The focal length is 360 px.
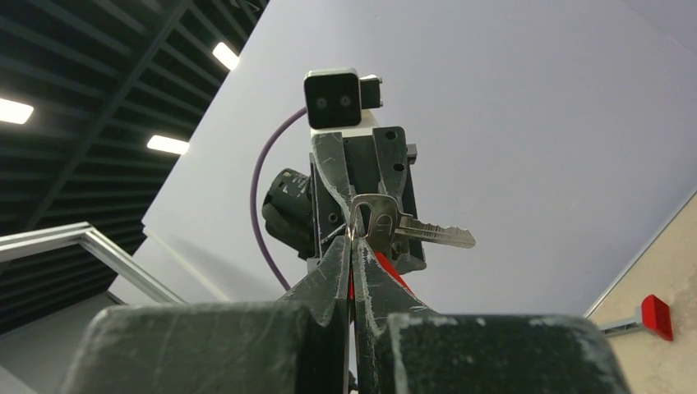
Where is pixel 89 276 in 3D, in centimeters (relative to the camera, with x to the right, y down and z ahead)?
(-235.7, 65.9, 312.5)

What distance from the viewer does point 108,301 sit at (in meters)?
3.370

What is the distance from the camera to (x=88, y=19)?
2.173 meters

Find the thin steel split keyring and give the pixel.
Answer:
(351,231)

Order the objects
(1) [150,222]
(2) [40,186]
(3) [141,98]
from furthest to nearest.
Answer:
(3) [141,98], (2) [40,186], (1) [150,222]

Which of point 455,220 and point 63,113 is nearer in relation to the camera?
point 455,220

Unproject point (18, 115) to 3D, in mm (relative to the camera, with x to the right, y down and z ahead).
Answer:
(-1980, -510, 2075)

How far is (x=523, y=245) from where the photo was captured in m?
0.744

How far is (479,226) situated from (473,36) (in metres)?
0.390

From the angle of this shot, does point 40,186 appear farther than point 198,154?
Yes

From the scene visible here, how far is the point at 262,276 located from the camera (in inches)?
33.91

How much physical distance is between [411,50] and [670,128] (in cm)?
53.3

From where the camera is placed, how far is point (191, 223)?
0.889m

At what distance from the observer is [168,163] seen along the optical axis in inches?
134.94

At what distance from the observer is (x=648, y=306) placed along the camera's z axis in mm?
545

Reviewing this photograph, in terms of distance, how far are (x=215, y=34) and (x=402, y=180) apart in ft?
10.740

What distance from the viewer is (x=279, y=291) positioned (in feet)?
2.789

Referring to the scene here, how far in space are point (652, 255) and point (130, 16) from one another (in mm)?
2954
